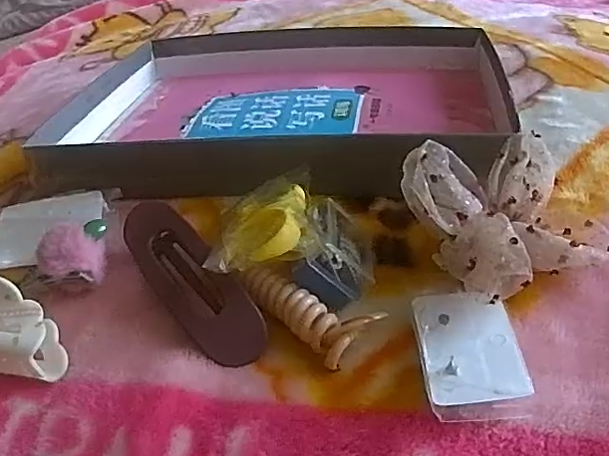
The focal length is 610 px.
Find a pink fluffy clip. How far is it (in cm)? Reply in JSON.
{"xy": [71, 255], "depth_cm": 28.0}
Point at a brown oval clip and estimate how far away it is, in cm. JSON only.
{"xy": [193, 280], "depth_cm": 27.7}
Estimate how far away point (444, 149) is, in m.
0.278
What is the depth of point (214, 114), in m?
0.435
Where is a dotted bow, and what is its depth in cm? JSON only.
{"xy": [492, 225], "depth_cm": 25.6}
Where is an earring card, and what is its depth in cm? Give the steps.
Position in the image: (472, 354)
Edge pixels: (419, 361), (515, 335)
Span in pixels = √((515 - 419)² + (361 - 335)²) = 99 px
Actual span ≈ 4.1 cm
Distance from the camera = focal length × actual span / span in pixels = 610 × 4.1 / 99 = 25.3 cm
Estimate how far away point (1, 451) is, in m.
0.235
